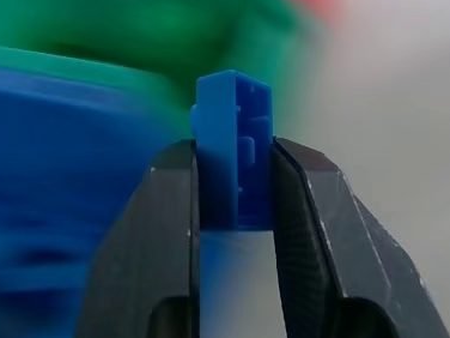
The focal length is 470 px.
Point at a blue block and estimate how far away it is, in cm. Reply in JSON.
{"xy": [232, 131], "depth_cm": 8.7}
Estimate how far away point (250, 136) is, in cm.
9.2
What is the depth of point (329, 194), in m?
0.072
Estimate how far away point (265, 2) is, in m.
0.217
